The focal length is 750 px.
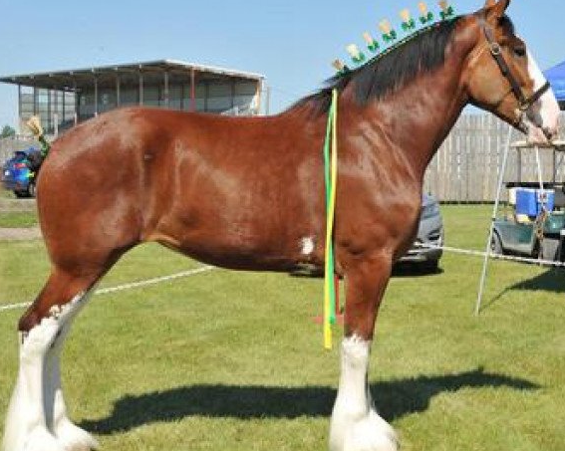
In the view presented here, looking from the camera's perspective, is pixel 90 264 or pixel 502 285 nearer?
pixel 90 264

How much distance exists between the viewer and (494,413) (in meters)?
5.37

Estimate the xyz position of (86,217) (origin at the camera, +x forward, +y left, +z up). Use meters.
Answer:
(4.27, 1.12, 0.05)

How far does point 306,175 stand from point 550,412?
2622mm

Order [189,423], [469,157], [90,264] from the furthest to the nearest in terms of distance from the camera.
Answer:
1. [469,157]
2. [189,423]
3. [90,264]

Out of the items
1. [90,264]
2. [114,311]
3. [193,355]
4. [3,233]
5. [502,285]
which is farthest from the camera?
[3,233]

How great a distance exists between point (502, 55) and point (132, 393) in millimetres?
3653

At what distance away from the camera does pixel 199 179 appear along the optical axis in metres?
4.39

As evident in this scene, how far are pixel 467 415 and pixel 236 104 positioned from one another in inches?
1239

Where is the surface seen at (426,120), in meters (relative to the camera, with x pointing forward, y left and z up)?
(4.61, -0.89, 0.64)

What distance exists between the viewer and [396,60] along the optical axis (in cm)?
465

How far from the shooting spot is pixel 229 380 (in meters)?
6.18

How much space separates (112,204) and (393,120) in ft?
5.75

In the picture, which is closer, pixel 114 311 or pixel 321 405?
pixel 321 405

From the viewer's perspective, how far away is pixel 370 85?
464cm

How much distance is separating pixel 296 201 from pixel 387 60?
3.57 ft

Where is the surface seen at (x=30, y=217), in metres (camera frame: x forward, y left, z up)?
(20.51, 6.91, 0.22)

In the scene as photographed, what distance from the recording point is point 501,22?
14.8 feet

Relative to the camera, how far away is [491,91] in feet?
15.0

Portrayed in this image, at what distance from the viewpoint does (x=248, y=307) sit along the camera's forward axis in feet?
30.6

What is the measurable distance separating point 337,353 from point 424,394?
1353 millimetres

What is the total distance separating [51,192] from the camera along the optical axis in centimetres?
432

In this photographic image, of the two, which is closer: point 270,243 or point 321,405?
point 270,243
